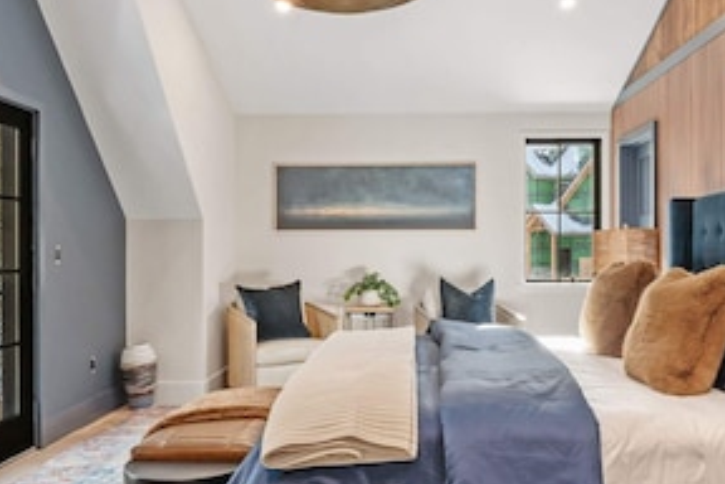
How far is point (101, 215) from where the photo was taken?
4.74 meters

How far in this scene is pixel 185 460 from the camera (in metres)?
2.51

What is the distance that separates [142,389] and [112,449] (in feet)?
3.02

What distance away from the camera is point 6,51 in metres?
3.69

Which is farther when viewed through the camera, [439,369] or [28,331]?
[28,331]

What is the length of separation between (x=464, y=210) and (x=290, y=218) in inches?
55.2

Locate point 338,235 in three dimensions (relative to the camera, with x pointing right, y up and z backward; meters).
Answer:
(-0.18, 0.04, -5.77)

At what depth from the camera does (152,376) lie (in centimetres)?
492

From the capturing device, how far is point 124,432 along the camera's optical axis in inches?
168

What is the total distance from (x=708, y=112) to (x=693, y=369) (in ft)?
6.60

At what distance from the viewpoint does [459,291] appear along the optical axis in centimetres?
547

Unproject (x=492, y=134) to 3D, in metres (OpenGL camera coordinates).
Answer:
(1.06, 0.86, -5.74)

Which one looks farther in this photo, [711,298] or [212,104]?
[212,104]

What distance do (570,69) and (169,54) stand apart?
8.93ft

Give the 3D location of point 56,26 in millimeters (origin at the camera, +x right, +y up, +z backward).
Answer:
(-1648, 1164, -4028)

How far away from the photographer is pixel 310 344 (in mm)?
4990

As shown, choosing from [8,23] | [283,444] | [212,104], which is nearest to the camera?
[283,444]

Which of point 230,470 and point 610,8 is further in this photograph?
point 610,8

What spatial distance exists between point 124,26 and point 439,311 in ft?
9.84

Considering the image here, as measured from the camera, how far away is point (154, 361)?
4913mm

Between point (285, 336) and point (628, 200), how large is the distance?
2.69 meters

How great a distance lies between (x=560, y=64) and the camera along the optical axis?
500 centimetres

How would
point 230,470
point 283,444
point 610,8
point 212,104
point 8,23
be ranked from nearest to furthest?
1. point 283,444
2. point 230,470
3. point 8,23
4. point 610,8
5. point 212,104
